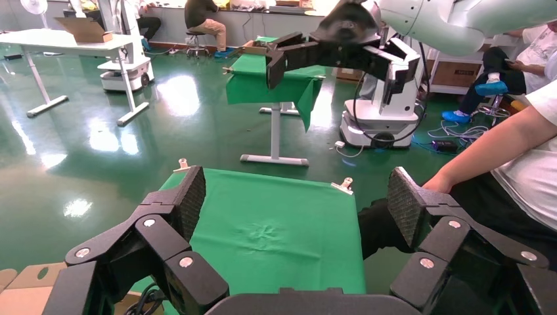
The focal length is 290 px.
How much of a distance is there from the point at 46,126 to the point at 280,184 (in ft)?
9.40

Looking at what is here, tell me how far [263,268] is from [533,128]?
656 mm

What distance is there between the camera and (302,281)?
62.0 centimetres

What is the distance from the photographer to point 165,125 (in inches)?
112.26

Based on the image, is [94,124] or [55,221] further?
[94,124]

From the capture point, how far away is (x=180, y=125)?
2868mm

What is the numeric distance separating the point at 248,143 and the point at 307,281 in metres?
2.09

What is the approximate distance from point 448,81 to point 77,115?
4.51 meters

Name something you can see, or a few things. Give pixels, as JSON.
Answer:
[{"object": "seated person", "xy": [525, 151]}]

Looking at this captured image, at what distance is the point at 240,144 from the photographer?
262.1 cm

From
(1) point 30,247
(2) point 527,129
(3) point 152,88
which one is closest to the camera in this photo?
(2) point 527,129

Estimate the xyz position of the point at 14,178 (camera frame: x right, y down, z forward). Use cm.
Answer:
(-191.2, 12.9, 204.2)

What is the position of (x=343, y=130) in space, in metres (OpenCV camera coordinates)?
(0.616, -0.296, 2.760)

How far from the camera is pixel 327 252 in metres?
0.69

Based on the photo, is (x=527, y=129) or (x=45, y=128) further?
(x=45, y=128)

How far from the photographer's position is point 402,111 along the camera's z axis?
2.54 metres

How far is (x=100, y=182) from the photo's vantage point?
6.823ft

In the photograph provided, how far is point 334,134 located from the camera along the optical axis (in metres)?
2.86
